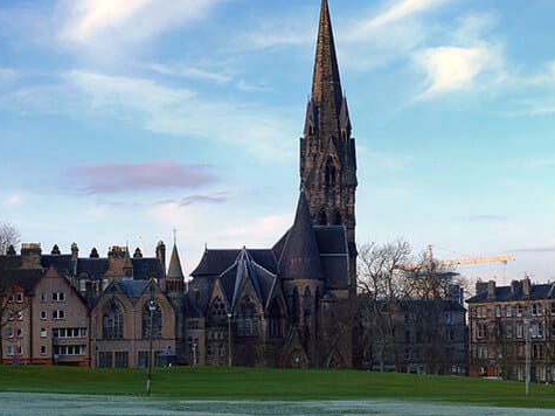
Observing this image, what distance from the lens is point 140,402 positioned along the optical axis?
5973 centimetres

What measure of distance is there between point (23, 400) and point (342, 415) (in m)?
18.5

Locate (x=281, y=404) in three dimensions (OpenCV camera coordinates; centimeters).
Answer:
(18, 981, 5977)

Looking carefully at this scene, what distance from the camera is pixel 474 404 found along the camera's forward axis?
6386 cm

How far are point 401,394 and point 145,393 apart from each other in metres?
17.2

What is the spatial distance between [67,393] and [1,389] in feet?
16.4

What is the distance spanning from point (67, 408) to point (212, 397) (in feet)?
55.8

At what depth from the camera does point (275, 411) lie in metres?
51.9

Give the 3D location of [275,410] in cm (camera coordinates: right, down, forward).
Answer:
(-10, 895, 5298)

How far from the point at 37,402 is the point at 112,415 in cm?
1211

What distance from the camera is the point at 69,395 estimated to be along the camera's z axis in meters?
68.4

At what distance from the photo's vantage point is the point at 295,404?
59720mm

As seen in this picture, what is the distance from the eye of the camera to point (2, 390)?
240ft

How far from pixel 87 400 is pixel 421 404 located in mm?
17203

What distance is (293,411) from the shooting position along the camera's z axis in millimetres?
52178

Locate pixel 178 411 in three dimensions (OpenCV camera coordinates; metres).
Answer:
(-4.19, 8.61, 50.77)

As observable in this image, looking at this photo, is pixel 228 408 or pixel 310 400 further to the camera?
pixel 310 400

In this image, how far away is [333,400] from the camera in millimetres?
67521

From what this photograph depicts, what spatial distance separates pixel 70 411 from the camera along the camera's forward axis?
4894cm
